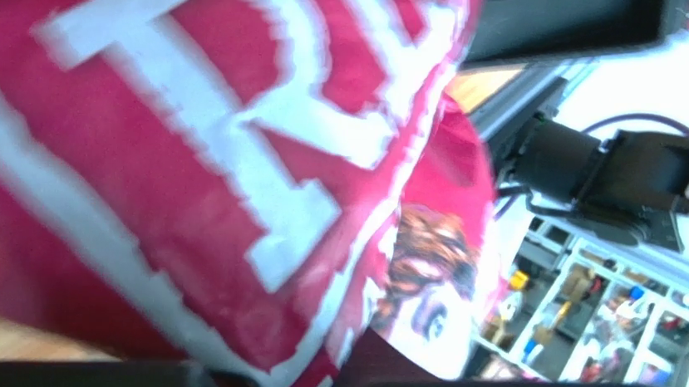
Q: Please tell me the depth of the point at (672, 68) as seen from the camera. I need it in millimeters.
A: Around 692 millimetres.
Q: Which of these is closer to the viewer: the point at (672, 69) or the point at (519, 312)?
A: That's the point at (672, 69).
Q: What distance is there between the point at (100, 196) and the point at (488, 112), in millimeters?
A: Roughly 376 millimetres.
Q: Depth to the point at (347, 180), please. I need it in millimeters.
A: The point at (347, 180) sits about 88 millimetres away.
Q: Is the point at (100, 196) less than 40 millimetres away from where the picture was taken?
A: No
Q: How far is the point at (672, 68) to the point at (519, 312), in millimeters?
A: 4033 millimetres
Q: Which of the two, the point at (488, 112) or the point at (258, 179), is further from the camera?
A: That's the point at (488, 112).
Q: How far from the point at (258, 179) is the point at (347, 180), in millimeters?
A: approx 15 millimetres
